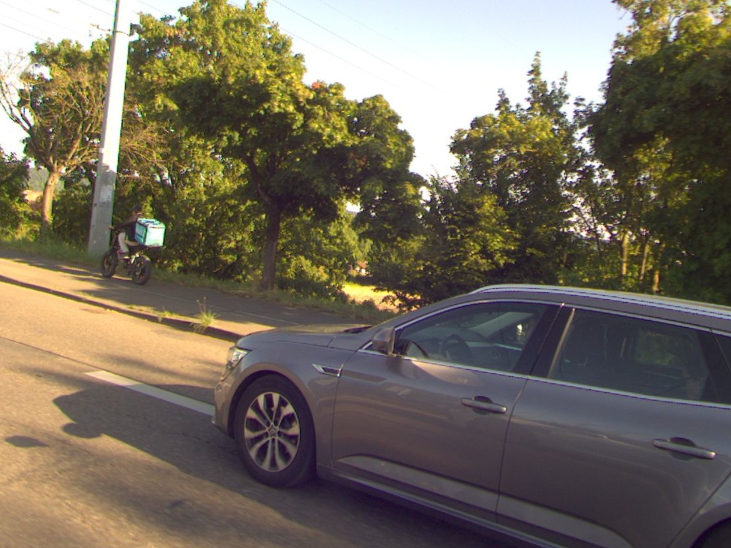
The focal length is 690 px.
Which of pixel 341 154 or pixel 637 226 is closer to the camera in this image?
pixel 637 226

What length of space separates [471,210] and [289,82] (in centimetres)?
701

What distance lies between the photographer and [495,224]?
54.2 feet

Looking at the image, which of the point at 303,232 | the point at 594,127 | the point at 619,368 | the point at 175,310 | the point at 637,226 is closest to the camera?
the point at 619,368

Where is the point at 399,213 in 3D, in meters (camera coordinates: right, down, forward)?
(0.69, -1.18, 13.88)

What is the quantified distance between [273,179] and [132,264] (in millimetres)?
3415

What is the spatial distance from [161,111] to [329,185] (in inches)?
141

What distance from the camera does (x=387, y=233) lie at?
13.3 metres

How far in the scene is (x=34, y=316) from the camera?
9.78m

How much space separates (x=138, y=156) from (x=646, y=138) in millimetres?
16759

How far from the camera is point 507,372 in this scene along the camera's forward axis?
378 cm

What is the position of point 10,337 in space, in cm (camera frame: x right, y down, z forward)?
(-407, 70, 808)

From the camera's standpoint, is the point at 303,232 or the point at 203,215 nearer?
the point at 203,215

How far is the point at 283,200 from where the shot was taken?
15.2m

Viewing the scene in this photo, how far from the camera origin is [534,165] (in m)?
13.5

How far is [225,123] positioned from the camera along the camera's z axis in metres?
13.8

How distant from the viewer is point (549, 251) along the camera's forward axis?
16634 mm

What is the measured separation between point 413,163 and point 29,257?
10127 millimetres

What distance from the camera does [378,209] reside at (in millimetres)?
13164

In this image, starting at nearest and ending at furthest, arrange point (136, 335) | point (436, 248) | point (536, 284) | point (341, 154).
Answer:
point (136, 335) → point (341, 154) → point (536, 284) → point (436, 248)

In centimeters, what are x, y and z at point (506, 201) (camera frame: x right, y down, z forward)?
(395, -194, 1911)

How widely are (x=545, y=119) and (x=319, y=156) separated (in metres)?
4.57

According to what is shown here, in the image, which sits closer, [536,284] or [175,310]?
[175,310]
